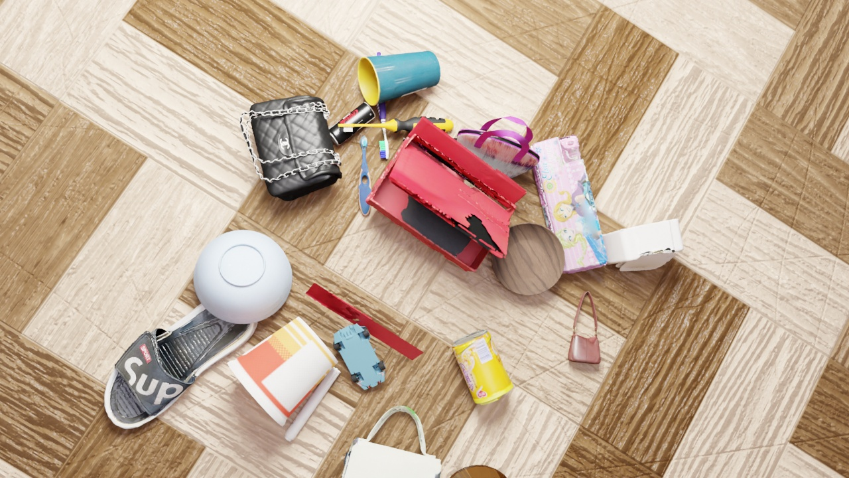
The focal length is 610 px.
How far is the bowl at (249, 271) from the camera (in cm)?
92.8
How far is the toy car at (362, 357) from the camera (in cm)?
97.2
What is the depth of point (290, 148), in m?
0.893
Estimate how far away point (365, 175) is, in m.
1.002
